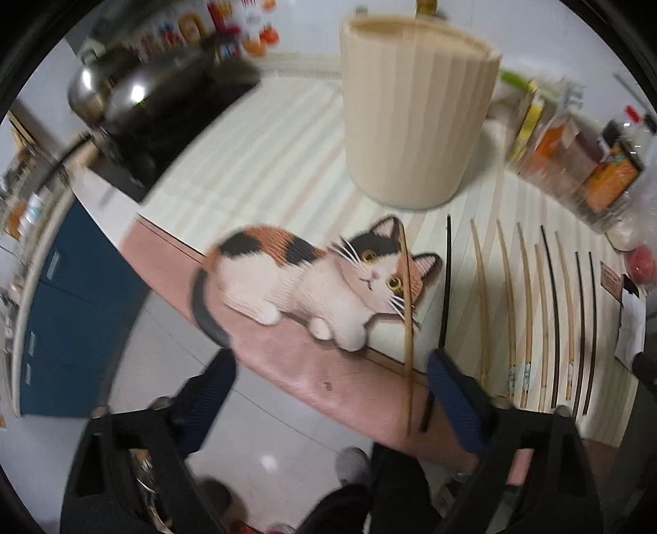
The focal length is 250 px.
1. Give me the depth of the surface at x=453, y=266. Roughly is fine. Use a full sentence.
From the lens, the surface at x=453, y=266 is about 261 mm away.
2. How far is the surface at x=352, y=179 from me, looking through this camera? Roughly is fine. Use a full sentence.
From where the picture was taken, the surface at x=352, y=179 is about 305 mm away.
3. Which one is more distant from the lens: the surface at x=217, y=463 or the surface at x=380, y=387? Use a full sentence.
Of the two, the surface at x=217, y=463 and the surface at x=380, y=387, the farther is the surface at x=217, y=463.
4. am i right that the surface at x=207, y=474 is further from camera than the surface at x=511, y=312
yes
